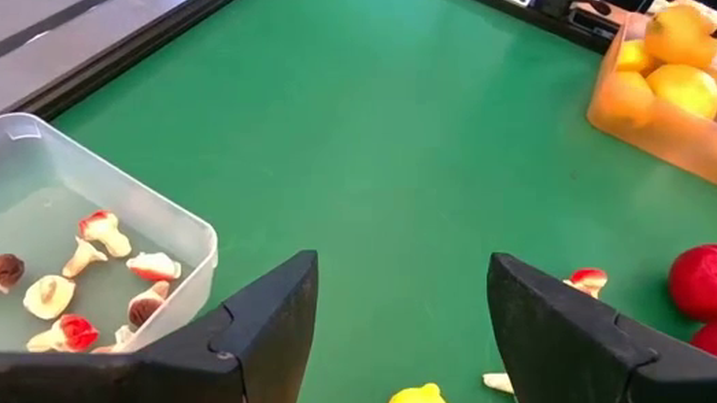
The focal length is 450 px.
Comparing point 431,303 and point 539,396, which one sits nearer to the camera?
point 539,396

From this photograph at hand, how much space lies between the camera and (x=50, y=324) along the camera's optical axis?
0.926 feet

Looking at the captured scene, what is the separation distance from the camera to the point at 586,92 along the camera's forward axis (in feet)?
1.880

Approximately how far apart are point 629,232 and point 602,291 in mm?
88

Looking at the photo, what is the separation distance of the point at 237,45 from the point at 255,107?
10.1 cm

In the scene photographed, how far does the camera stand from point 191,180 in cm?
37.5

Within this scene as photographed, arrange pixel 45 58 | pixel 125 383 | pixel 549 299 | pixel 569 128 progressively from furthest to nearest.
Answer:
pixel 45 58 > pixel 569 128 > pixel 549 299 > pixel 125 383

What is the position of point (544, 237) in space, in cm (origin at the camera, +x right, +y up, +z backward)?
(17.3, -3.4, -41.4)

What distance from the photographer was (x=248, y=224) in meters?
0.360

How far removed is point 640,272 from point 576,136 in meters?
0.176

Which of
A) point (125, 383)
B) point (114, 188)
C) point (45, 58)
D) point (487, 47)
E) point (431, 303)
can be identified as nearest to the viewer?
point (125, 383)

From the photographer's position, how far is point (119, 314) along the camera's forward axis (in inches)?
11.54

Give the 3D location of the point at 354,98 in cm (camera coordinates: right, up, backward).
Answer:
(-0.5, 11.2, -47.8)

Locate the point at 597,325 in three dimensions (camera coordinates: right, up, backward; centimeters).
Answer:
(3.6, -1.9, -6.7)

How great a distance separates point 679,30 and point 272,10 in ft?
1.621

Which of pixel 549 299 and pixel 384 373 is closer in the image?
pixel 549 299

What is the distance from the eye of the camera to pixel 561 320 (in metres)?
0.070

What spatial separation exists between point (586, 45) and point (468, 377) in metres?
0.538

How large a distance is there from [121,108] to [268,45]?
17.7 centimetres

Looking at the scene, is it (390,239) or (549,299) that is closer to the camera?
(549,299)

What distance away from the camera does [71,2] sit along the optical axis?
176.9 cm

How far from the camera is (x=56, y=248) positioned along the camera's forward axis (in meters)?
0.310

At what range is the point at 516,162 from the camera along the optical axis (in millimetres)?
469
